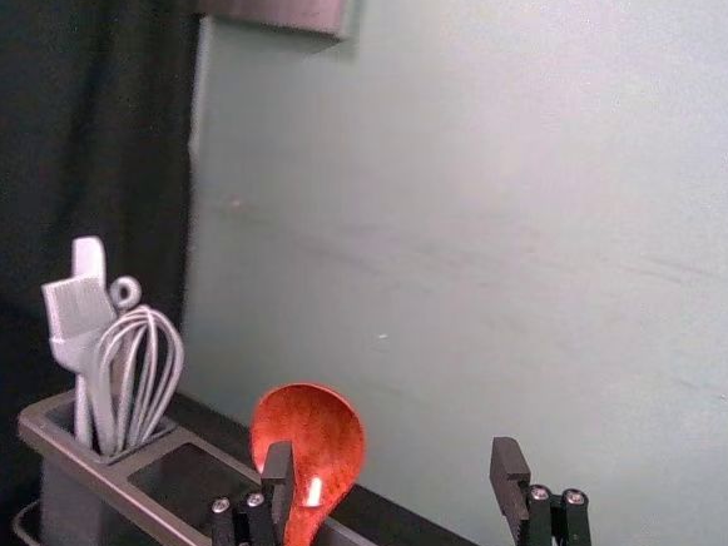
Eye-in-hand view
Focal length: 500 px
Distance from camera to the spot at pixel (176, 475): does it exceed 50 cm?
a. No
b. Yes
a
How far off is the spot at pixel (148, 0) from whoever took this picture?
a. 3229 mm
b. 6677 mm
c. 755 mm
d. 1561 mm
c
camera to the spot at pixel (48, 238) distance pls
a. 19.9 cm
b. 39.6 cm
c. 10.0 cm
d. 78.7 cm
d
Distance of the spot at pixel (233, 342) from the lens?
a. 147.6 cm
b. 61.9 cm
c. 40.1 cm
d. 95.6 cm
d
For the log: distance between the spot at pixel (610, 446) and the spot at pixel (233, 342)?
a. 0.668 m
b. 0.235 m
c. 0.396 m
a
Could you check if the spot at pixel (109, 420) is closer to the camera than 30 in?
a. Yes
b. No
a
